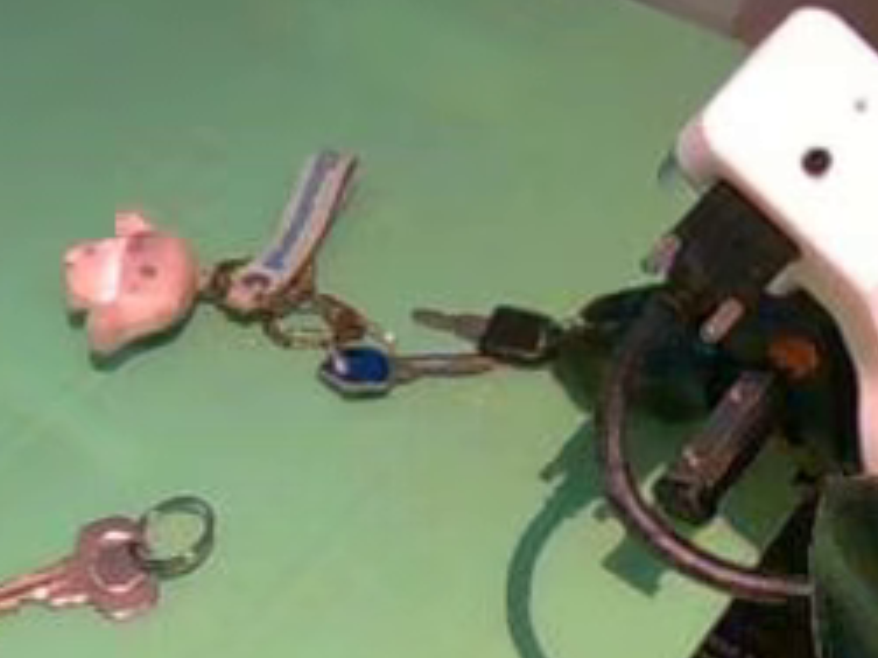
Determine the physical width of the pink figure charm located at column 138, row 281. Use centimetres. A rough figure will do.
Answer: approx. 4 centimetres
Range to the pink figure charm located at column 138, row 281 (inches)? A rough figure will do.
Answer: approx. 15 inches
